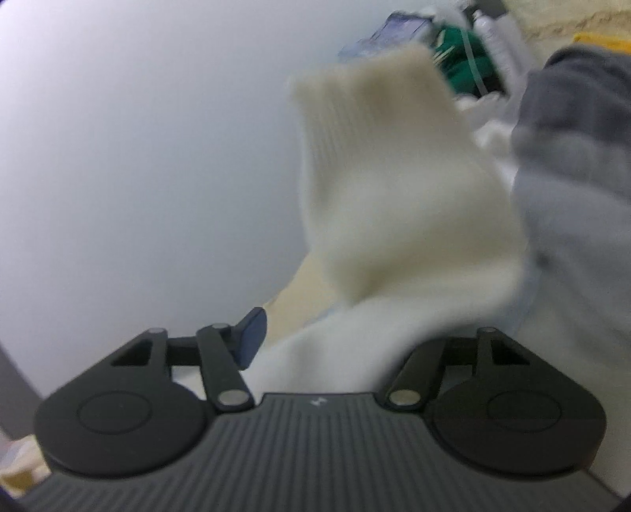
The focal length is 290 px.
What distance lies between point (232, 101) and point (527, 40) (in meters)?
0.88

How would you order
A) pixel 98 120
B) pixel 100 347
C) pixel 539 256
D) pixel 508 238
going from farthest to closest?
1. pixel 100 347
2. pixel 98 120
3. pixel 539 256
4. pixel 508 238

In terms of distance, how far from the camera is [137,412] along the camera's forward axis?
0.04m

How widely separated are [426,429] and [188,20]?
1.10m

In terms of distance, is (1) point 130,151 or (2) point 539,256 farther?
(1) point 130,151

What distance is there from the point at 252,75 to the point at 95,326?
1.05 metres

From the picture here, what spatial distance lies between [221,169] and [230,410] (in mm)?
886

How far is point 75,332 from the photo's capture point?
0.81 metres

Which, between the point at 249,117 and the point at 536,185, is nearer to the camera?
the point at 536,185

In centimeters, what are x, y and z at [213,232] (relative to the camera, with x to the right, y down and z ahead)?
(-34.1, -4.9, 88.0)

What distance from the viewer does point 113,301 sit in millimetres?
830

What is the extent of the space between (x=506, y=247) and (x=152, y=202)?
3.074 feet

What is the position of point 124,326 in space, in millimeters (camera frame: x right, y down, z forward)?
(-714, 283, 858)

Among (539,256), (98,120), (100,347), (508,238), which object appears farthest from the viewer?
(100,347)

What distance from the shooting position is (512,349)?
70 millimetres

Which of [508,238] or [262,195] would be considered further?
[262,195]

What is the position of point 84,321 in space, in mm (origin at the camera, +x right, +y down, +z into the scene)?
(-894, 277, 811)

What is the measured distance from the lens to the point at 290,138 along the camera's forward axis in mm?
877

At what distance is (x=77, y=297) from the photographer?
78.6 centimetres

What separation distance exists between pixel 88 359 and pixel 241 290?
749mm

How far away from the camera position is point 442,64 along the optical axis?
730 millimetres

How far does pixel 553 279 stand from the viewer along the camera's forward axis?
0.13 metres

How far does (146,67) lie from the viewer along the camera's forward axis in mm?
684
